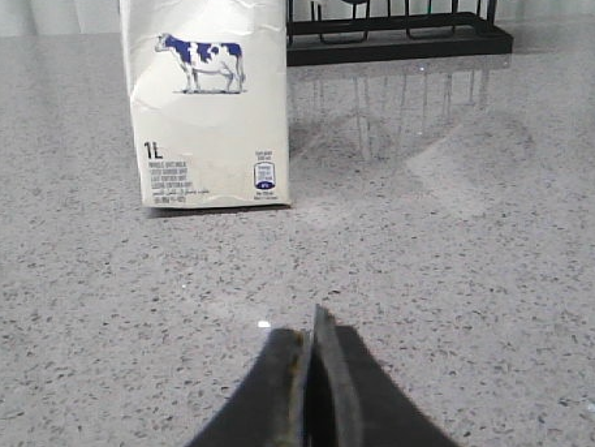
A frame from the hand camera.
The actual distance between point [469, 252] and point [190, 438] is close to one hundred forty-nine millimetres.
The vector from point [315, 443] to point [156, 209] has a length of two hundred thirty-eight millimetres.
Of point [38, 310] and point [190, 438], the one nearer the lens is point [190, 438].
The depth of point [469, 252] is two hundred eighty-one millimetres.
